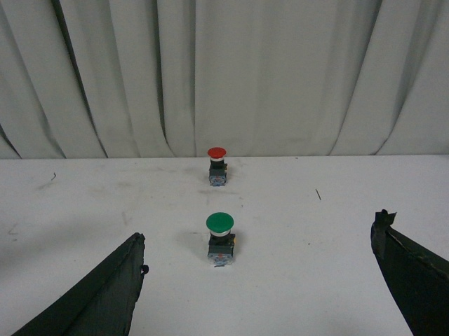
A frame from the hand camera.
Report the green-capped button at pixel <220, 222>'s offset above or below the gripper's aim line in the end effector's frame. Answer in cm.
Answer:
down: 18.5 cm
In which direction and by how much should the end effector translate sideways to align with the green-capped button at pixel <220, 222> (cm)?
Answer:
left: 1.5 cm
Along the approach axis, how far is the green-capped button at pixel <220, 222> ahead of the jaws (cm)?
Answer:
22.4 cm
